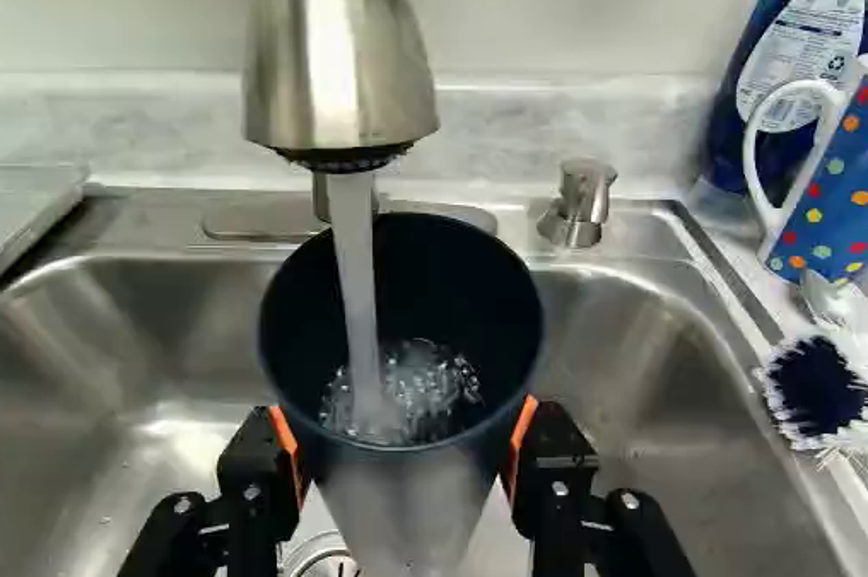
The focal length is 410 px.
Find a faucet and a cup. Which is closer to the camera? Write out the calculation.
Faucet: pixel (574, 219), depth ~ 33.9 cm
Cup: pixel (862, 186), depth ~ 25.1 cm
Comparison: 25.1 < 33.9
Closer: cup
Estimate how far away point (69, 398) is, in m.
0.38
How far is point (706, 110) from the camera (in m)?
0.36
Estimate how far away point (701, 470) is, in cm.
27.7
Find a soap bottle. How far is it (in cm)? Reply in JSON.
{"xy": [848, 2], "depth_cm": 25.1}
